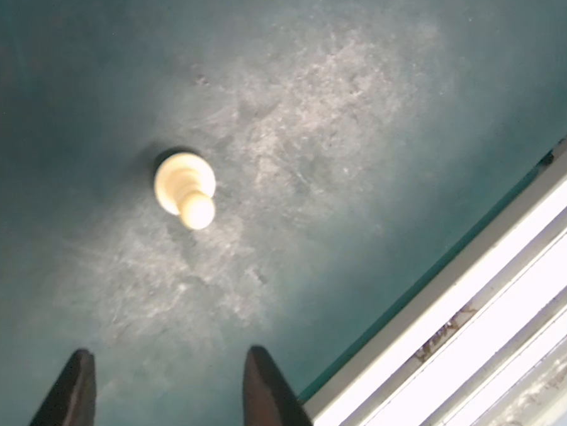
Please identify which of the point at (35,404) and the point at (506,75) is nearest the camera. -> Closer: the point at (35,404)
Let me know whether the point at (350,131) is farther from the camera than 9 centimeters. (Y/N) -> Y
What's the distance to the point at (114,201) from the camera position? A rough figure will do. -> It's roughly 14 centimeters from the lens.
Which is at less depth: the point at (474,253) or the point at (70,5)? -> The closer one is the point at (70,5).
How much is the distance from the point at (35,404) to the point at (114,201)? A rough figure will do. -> Just about 8 centimeters.
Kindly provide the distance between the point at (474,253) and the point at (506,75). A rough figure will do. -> About 7 centimeters apart.
